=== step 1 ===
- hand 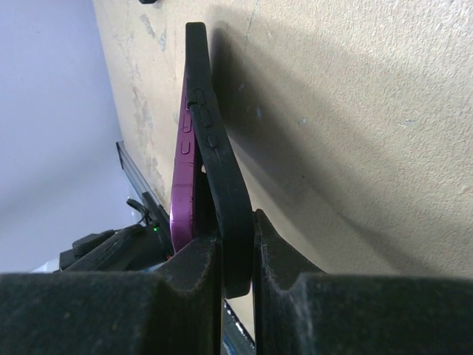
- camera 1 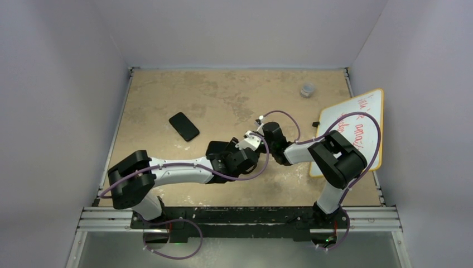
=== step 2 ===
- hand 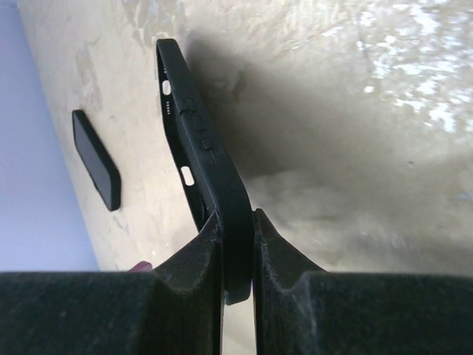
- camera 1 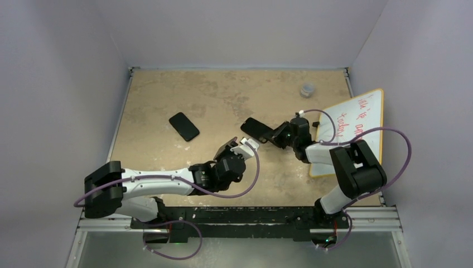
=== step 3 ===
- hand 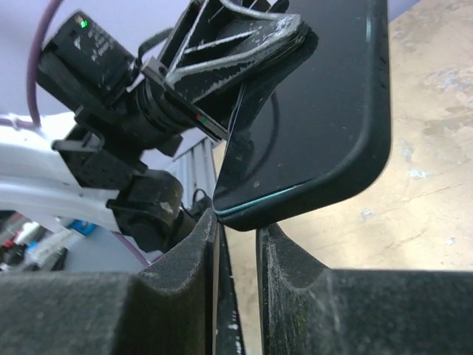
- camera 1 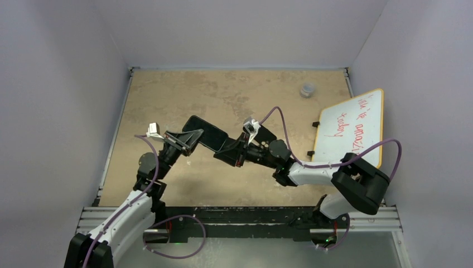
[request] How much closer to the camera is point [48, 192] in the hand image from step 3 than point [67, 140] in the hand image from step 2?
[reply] 23.2 cm
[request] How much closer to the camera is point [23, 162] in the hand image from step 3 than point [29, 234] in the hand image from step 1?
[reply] 35.0 cm
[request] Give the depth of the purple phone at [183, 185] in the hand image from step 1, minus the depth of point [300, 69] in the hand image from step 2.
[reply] -3.0 cm
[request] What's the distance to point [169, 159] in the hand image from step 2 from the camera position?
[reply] 27.4 cm
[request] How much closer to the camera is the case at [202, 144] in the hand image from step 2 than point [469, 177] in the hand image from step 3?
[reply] 18.0 cm
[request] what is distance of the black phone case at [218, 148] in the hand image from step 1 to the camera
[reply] 11.9 cm
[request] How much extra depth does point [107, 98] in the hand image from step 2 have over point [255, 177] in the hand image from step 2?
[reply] 17.6 cm
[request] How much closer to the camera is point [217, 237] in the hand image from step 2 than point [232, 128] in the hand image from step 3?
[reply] 4.4 cm
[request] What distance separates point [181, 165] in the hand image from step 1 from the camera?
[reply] 11.9 cm
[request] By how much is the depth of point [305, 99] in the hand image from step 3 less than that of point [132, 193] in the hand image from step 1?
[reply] 59.3 cm
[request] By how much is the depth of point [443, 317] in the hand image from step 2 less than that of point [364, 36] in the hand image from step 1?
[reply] 7.9 cm
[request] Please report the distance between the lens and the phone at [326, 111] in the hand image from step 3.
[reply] 10.4 cm
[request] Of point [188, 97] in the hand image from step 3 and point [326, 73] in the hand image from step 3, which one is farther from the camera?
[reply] point [188, 97] in the hand image from step 3
